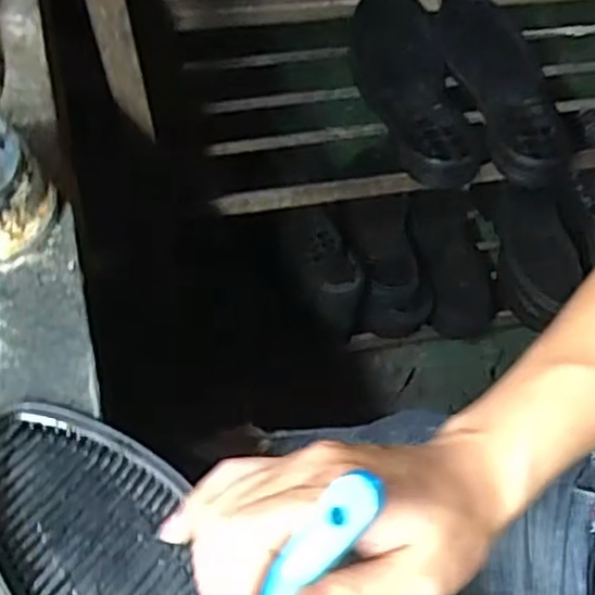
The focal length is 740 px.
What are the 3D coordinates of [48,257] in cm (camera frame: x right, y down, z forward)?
(-14.4, -2.1, 45.0)

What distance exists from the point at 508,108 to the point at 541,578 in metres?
0.566

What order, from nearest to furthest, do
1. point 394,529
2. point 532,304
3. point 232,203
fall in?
point 394,529, point 232,203, point 532,304

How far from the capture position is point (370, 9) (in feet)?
3.012

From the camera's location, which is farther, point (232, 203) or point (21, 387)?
point (232, 203)

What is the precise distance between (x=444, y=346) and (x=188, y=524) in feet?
3.026

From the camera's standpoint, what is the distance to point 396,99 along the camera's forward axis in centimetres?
81.8

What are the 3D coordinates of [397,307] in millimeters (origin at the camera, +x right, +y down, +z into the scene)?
(137, 15, 992)

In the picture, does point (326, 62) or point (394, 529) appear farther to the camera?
point (326, 62)

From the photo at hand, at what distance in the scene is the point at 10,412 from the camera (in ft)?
1.273

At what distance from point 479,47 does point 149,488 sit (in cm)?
72.2

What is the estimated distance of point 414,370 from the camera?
1.206m

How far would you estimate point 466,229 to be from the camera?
1239 millimetres

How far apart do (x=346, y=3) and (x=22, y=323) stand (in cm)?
67.6

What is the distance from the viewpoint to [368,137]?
83.1 centimetres

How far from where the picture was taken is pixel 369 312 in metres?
1.002

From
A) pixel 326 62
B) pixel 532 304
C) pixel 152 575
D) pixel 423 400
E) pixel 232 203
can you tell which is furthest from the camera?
pixel 423 400

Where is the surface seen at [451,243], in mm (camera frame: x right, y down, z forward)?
(258, -88, 1226)

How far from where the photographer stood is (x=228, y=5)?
0.933 m

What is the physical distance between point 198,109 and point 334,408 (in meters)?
0.548

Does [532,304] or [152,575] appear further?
[532,304]

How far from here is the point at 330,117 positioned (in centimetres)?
84.2

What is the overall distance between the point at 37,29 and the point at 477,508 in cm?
45.0
